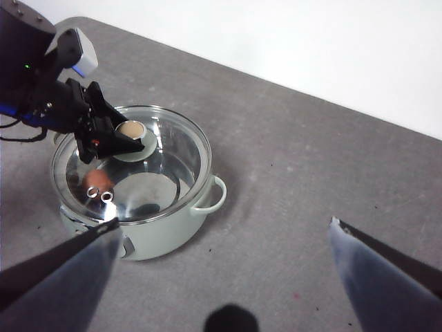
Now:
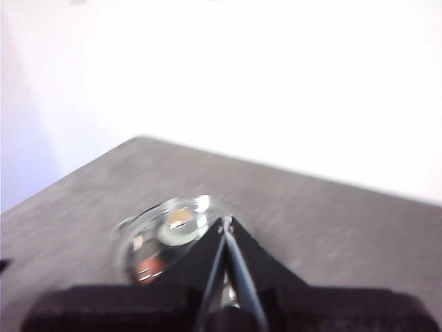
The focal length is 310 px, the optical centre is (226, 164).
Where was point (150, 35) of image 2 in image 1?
out of view
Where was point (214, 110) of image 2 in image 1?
out of view
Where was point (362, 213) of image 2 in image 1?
[324, 127]
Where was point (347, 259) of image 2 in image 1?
[303, 173]
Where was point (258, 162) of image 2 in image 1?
[221, 63]
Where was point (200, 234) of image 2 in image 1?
[155, 146]
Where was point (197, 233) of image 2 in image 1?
[151, 145]
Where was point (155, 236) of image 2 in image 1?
hidden
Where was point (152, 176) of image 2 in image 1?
[95, 70]
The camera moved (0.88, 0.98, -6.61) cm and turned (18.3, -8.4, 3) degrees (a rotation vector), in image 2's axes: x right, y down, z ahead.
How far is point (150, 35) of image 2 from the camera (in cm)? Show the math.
In image 1: out of view, so can't triangulate
Depth ≈ 91.5 cm
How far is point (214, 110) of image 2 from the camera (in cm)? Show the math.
In image 1: out of view, so can't triangulate
Depth ≈ 97.0 cm
